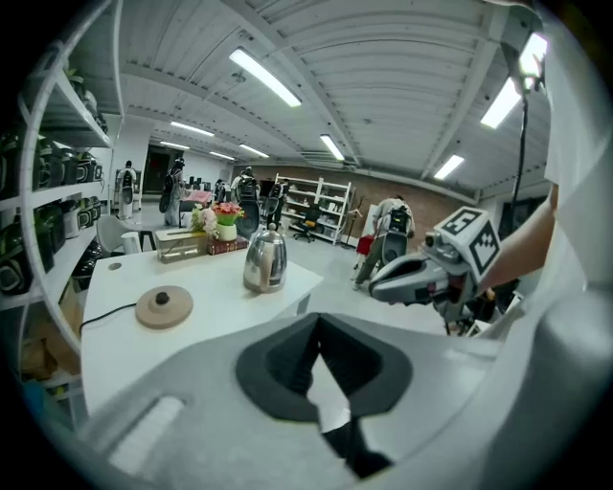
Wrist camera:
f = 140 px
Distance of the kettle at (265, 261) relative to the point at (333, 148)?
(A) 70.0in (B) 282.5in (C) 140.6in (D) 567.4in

C

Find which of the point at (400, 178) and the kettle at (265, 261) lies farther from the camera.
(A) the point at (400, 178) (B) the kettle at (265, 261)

A

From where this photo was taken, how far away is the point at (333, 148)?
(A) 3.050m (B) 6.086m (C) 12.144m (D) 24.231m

A

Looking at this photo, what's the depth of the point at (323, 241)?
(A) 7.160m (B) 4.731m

B

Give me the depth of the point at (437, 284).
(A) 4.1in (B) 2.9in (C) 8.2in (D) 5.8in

D

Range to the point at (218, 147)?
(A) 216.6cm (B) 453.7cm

B

